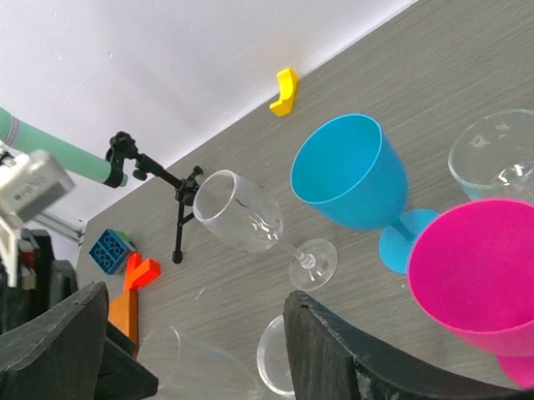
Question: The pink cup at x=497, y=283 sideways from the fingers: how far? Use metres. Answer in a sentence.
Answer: To line the gripper up with the pink cup at x=497, y=283, it needs to move 0.203 m to the right.

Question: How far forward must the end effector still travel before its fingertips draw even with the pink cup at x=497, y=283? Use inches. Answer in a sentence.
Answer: Counting only the direction the gripper points, the pink cup at x=497, y=283 is ahead of the jaw tips by 3.6 in.

